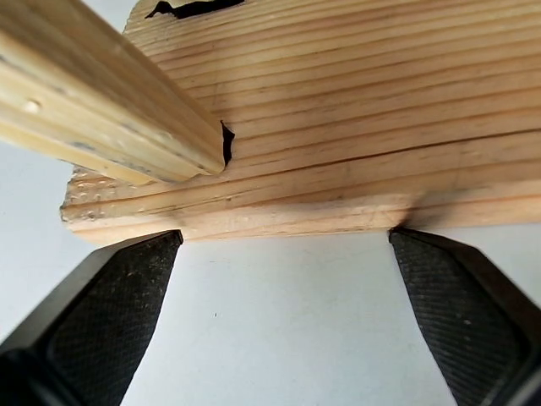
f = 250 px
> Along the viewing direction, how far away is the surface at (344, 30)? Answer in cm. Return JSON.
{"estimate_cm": 11.6}
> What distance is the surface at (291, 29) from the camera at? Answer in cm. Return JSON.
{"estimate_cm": 12.4}
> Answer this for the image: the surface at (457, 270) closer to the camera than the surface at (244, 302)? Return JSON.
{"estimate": true}
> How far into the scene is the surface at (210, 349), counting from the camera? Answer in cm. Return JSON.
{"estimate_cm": 9.8}
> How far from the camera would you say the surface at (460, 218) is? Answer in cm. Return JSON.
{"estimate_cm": 9.0}
